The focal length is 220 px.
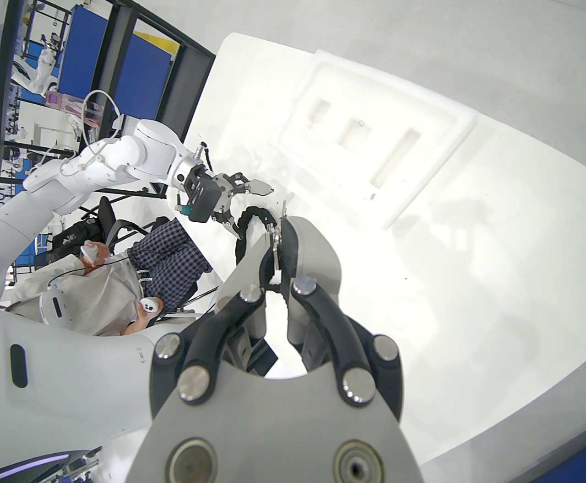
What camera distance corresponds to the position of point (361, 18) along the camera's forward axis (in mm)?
979

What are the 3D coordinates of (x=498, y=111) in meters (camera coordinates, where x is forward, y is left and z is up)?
(0.706, -0.769, 0.438)

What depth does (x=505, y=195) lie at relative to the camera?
0.924 feet

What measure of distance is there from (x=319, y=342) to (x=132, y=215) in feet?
9.18

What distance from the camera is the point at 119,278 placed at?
0.96m

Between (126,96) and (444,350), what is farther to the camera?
(126,96)

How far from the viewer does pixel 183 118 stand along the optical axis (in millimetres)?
1118

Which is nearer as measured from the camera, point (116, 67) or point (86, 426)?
point (86, 426)

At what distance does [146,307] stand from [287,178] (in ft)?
2.75

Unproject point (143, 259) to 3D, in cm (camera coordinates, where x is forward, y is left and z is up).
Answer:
(100.5, 65.2, -11.9)

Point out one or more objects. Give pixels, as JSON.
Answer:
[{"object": "chain", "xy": [246, 217]}]

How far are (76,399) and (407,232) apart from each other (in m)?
0.60

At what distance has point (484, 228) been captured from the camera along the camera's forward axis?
0.978 ft

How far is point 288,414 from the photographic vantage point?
52 millimetres

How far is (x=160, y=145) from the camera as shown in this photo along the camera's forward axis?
0.39 metres

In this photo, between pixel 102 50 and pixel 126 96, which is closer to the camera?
pixel 102 50

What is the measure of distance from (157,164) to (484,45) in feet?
3.90

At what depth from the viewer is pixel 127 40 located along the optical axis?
0.80 meters
